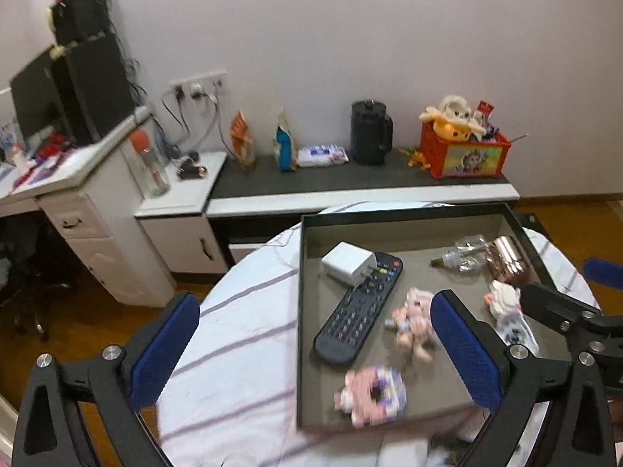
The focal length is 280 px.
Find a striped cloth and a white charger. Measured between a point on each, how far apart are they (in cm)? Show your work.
Striped cloth: pixel (237, 322), depth ≈ 28.8 cm
White charger: pixel (347, 264), depth ≈ 29.8 cm
Difference in the image plane ≈ 13.8 cm
Depth difference = 29.8 - 28.8 = 1.0 cm
Straight-line distance = √(difference in the image plane² + depth difference²) = √(13.8² + 1.0²) = 13.8 cm
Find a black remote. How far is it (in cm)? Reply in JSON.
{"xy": [358, 308], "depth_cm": 27.2}
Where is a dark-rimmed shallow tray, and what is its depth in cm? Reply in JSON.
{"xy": [405, 215], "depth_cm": 33.0}
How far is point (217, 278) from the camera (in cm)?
115.6
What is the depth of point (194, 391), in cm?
22.4
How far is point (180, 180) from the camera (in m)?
1.017
